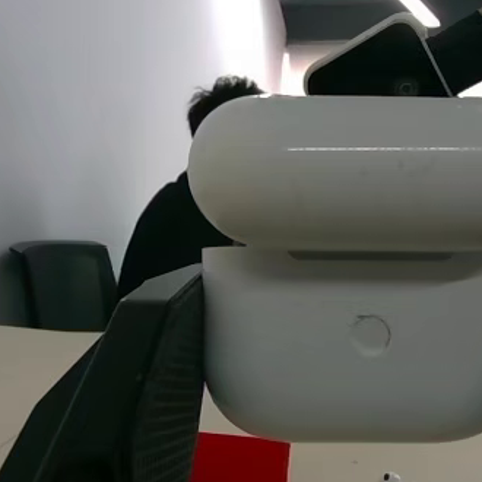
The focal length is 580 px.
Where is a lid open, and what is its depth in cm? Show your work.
Location: (367, 171)
Edge pixels: (374, 97), (374, 251)
Size in pixels = 251 - 97 = 154 px
Real size: about 2.1 cm
Distance = focal length * real size / size in pixels = 580 * 2.1 / 154 = 7.9 cm
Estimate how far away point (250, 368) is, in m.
0.086
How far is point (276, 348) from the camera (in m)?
0.085
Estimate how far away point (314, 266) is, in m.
0.087
